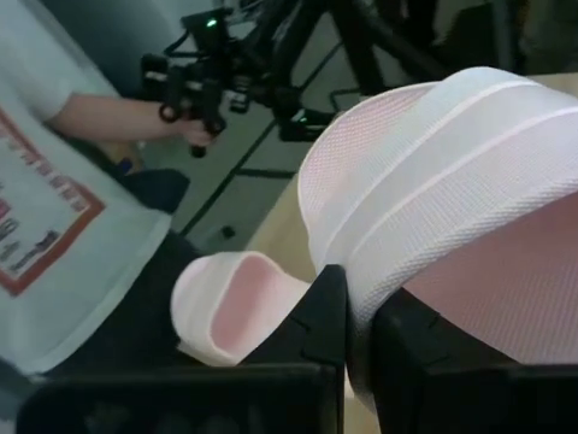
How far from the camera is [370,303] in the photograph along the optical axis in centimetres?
8.2

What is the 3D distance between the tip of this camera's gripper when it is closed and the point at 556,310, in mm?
75

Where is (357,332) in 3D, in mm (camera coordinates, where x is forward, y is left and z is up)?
(90, -16, -27)

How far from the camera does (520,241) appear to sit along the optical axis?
0.13 metres

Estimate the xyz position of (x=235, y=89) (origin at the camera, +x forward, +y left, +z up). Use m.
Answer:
(0.733, 0.098, 0.235)

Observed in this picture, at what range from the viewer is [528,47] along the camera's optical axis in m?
1.57

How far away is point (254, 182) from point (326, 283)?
2.34 metres

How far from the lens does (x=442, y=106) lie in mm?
109

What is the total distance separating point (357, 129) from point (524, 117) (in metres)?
0.07

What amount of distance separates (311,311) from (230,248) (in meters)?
2.02

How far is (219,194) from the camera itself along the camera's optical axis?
250.7cm

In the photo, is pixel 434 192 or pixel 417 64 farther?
pixel 417 64

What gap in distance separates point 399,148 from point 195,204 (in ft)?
8.30

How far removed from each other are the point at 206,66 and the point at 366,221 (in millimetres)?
655

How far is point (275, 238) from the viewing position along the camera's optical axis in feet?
1.51

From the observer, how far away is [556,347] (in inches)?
4.86

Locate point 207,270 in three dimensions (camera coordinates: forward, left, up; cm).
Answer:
(40.6, 8.1, -5.4)

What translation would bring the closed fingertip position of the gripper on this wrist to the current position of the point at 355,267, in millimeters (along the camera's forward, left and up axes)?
(-11, 3, 5)

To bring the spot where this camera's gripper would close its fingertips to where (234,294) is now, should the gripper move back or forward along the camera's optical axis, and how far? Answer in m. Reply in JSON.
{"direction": "forward", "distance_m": 0.258}

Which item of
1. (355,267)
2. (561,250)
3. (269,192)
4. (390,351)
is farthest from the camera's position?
(269,192)

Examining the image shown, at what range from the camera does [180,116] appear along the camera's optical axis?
677 millimetres

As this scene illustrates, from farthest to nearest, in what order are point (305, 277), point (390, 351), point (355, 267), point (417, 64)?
point (417, 64) → point (305, 277) → point (355, 267) → point (390, 351)

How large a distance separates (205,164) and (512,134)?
289.4cm

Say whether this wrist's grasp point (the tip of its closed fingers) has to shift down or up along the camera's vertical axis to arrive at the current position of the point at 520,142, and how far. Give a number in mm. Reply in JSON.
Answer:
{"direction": "up", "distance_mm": 34}

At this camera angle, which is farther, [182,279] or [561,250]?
[182,279]

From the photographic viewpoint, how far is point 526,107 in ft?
0.29

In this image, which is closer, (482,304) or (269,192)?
(482,304)
